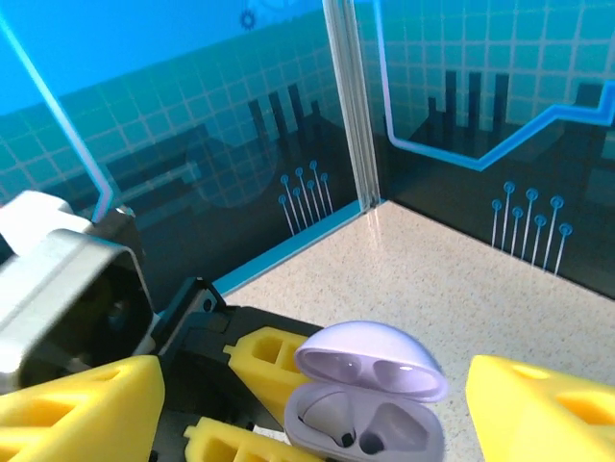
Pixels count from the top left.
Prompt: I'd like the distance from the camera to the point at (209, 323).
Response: 154 mm

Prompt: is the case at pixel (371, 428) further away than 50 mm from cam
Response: yep

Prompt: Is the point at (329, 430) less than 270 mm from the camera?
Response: yep

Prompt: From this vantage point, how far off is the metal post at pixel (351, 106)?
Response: 782 mm

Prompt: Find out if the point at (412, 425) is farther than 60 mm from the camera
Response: yep

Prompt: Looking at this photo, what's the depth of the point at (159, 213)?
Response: 670 mm

